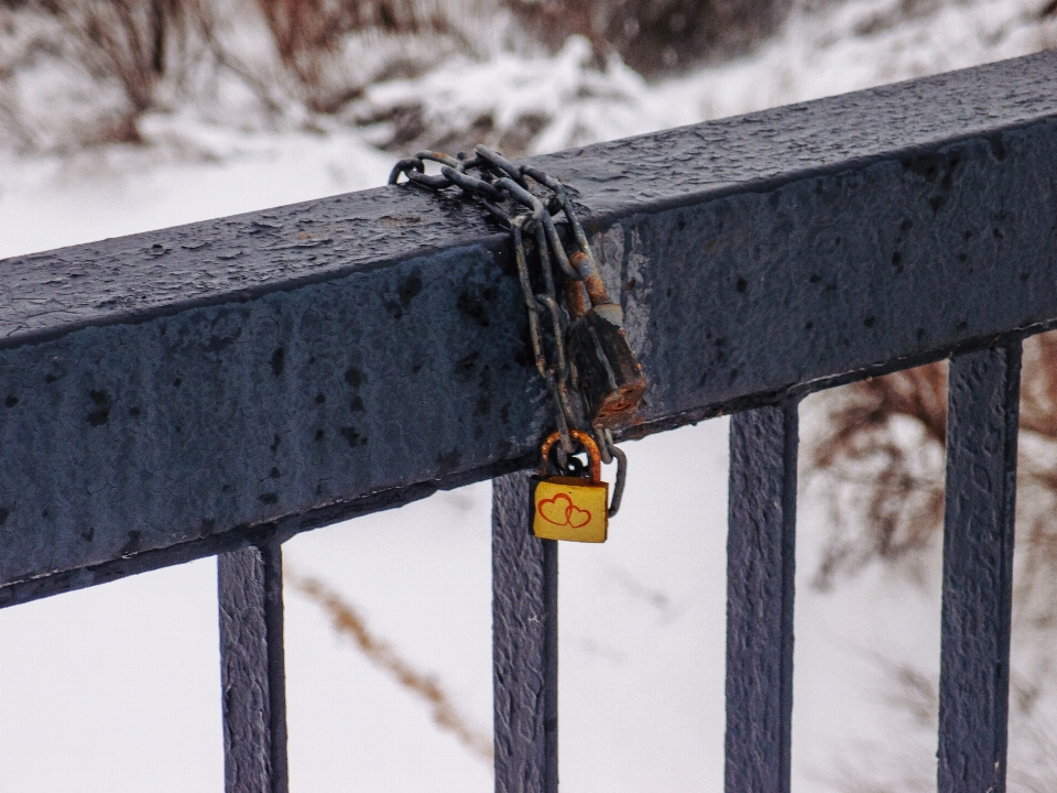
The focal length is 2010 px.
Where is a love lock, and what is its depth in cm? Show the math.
Position in the image: (571, 498)
Opposite edges: (570, 540), (574, 430)
Size in pixels = sqrt((574 - 570)^2 + (540 - 430)^2) = 110 px
Actual size: about 4.6 cm
Distance from the camera = focal length * actual size / size in pixels = 2010 * 4.6 / 110 = 84.1 cm
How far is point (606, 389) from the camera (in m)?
0.792
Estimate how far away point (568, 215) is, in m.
0.791
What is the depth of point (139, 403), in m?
0.728
